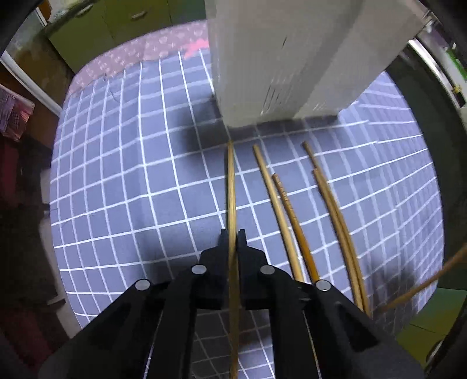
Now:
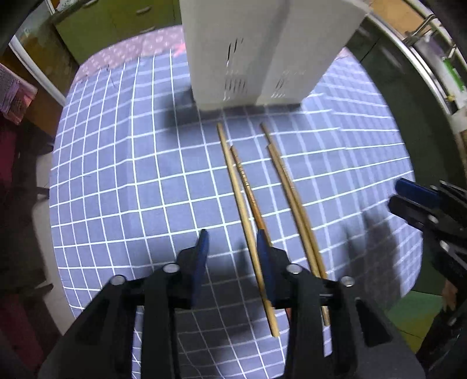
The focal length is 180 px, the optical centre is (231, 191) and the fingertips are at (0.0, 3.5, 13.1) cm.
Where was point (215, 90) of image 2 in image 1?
[252, 102]
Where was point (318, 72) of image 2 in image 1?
[366, 80]
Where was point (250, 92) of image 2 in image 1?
[293, 105]
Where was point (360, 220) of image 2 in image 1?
[398, 239]
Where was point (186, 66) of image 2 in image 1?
[201, 70]
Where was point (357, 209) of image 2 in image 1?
[396, 229]
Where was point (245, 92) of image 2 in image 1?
[287, 105]
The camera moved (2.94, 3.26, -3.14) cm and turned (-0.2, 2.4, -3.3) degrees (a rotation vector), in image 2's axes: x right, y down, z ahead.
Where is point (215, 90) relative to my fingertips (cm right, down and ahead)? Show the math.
Same point in image 1: (252, 102)
Lens distortion: too large to triangulate
Depth ~ 15.3 cm
Right of the camera ~ -1.6 cm
Down from the camera ~ -9.7 cm
Offset = (right, down, depth) - fingertips = (-1.6, -9.7, 15.3) - (0.0, 3.5, 13.1) = (-1.6, -13.2, 2.2) cm
Would the fingertips close on that exact spot? no
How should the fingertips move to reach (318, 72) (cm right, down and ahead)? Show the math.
Same point in image 1: (366, 80)
Lens distortion: too large to triangulate
Depth ~ 13.6 cm
Right of the camera ~ 8.8 cm
Down from the camera ~ -12.0 cm
Offset = (right, down, depth) - fingertips = (8.8, -12.0, 13.6) - (0.0, 3.5, 13.1) = (8.8, -15.5, 0.5) cm
Would the fingertips close on that exact spot? no
